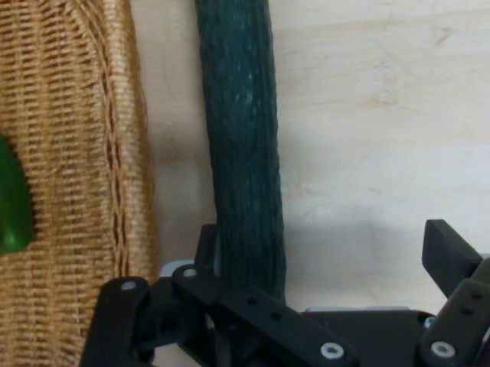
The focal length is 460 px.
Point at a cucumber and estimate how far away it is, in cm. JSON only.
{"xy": [235, 32], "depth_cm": 21.8}
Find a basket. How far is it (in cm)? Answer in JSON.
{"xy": [73, 114], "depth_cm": 25.6}
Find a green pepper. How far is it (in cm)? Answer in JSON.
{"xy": [16, 206], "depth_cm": 24.3}
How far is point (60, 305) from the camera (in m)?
0.249
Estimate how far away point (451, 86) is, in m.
0.235
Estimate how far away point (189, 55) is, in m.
0.258
